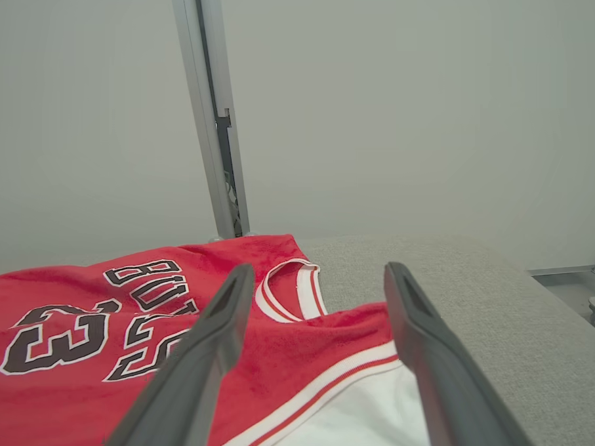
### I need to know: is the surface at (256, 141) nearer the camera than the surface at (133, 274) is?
No

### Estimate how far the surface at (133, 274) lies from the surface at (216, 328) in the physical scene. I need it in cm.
25

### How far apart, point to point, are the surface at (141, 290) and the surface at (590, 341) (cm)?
38

